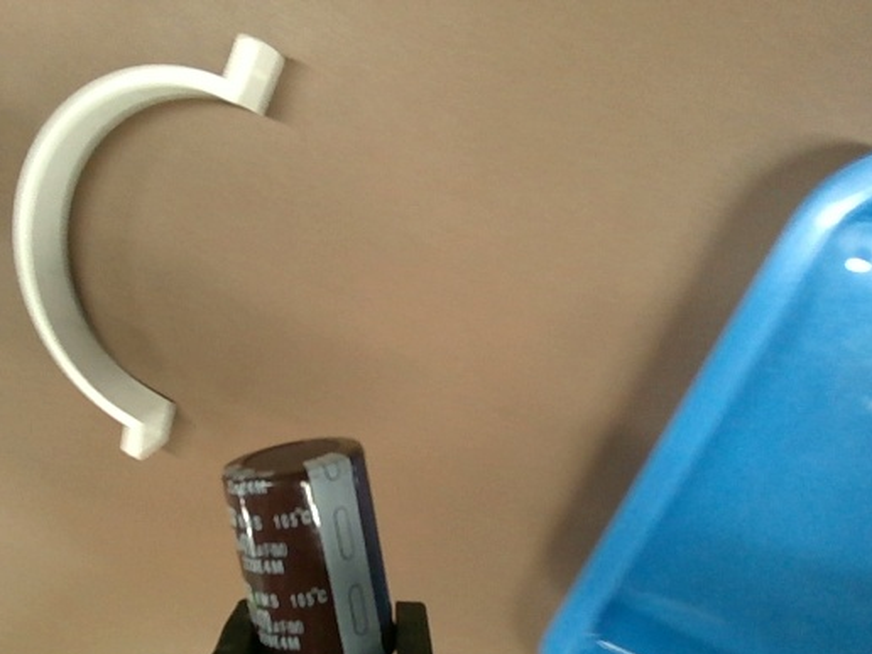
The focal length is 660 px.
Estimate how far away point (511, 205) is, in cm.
26.8
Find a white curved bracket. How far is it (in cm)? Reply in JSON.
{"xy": [100, 105], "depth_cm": 27.7}
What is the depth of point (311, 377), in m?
0.316
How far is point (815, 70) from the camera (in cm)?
22.8
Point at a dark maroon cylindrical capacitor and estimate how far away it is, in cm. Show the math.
Position in the image: (299, 499)
Opposite edges: (246, 576), (379, 552)
Span in pixels = √((379 - 246)² + (576 - 552)²) = 135 px
Real span ≈ 2.6 cm
Depth = focal length × real span / span in pixels = 660 × 2.6 / 135 = 12.7 cm
